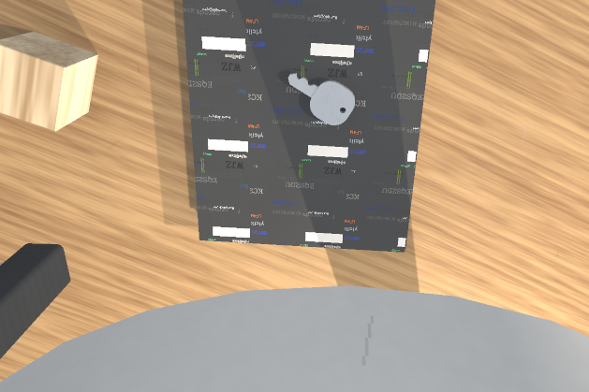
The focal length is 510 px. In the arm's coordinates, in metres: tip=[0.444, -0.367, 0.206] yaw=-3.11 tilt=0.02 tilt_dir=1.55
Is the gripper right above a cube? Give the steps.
Cube: at (40, 80)
Spot straight below the gripper: (355, 45)
Gap right in the image ≈ -0.187 m
Gap up in the image ≈ -0.019 m
Image right, in the arm's axes = (cos(yaw), sin(yaw)) = (cos(-3.11), sin(-3.11)) = (-1.000, -0.032)
Image up, in the arm's axes = (-sin(yaw), cos(yaw)) = (0.032, -1.000)
Move = gap right * image right + gap up * image up = -0.187 * (-1.000, -0.032) + (-0.019) * (0.032, -1.000) = (0.186, 0.025) m
Goal = tip + move = (0.444, -0.367) + (0.186, 0.025) = (0.630, -0.342) m
Distance to move = sqrt(0.186^2 + 0.025^2) = 0.188 m
Lined up (within 0.02 m)? 0.188 >= 0.02, so no
